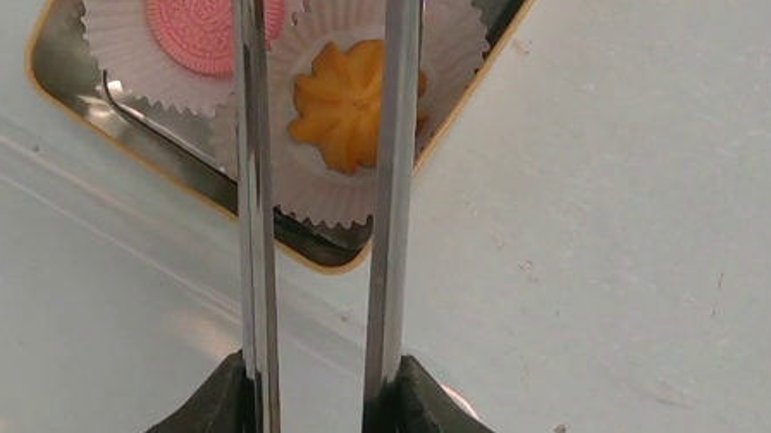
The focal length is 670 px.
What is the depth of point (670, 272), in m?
0.224
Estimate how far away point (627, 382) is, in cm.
23.3
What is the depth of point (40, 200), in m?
0.250
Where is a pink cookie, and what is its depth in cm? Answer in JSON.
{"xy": [190, 11], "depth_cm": 21.6}
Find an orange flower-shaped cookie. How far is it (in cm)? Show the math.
Pixel: (338, 98)
Edges: (330, 169), (339, 49)
Size in pixels = √((339 - 330)² + (169 - 49)²) = 120 px
Physical size ≈ 3.8 cm
Depth = focal length · physical size / size in pixels = 670 · 3.8 / 120 = 21.2 cm
